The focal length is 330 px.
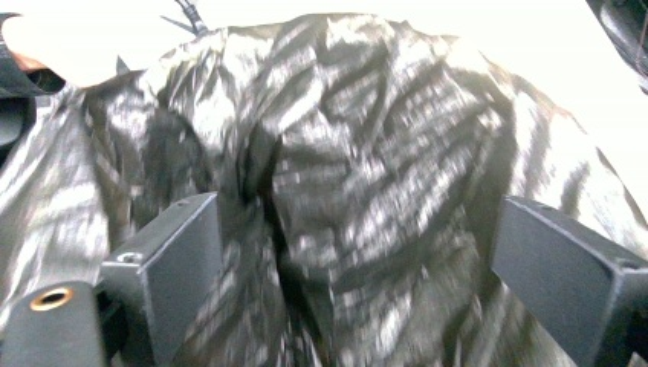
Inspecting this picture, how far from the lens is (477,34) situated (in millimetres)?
411

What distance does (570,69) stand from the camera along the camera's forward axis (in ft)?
1.309

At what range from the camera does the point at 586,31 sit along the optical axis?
424 mm

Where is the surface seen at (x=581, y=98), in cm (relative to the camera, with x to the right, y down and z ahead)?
(30.1, -9.9, 38.4)

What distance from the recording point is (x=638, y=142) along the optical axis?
1.201 feet

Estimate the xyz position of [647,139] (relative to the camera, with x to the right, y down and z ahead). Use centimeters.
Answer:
(36.0, -4.8, 36.8)

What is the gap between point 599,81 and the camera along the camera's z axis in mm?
395

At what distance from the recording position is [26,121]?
34.4cm

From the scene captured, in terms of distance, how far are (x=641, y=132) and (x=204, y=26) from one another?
0.519m

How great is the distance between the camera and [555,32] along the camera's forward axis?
1.378 feet

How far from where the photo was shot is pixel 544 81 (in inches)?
15.35

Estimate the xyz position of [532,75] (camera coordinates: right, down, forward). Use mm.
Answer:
(249, -128, 392)

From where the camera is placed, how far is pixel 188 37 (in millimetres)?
394
